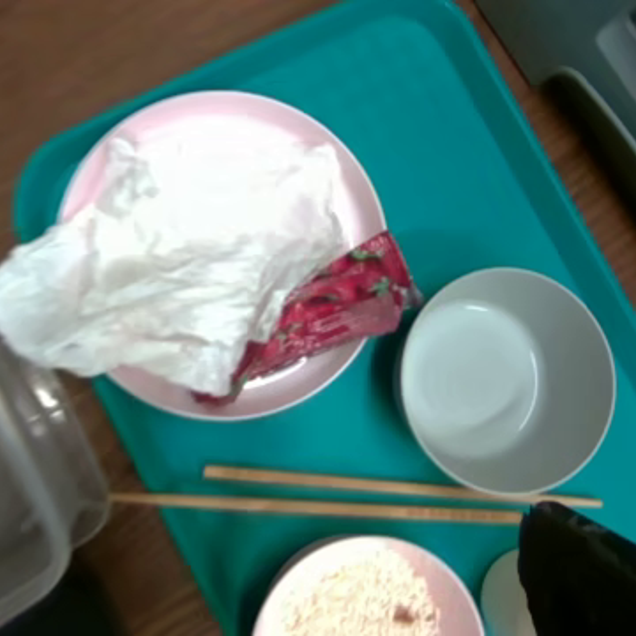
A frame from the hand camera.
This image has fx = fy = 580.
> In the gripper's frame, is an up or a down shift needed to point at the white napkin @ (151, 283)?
Move the gripper down.
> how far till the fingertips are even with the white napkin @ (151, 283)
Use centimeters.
The white napkin @ (151, 283) is 23.6cm ahead.
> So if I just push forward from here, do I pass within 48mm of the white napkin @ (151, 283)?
No
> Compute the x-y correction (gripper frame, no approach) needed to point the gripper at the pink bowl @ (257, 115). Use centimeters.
Move 0.5cm to the right and 3.2cm up.
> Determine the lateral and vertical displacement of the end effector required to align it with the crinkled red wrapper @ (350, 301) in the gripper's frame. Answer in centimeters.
It's 5.3cm to the right and 5.1cm down.
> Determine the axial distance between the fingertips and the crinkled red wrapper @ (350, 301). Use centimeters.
20.3cm more.
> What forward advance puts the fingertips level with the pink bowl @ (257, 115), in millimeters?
279mm.
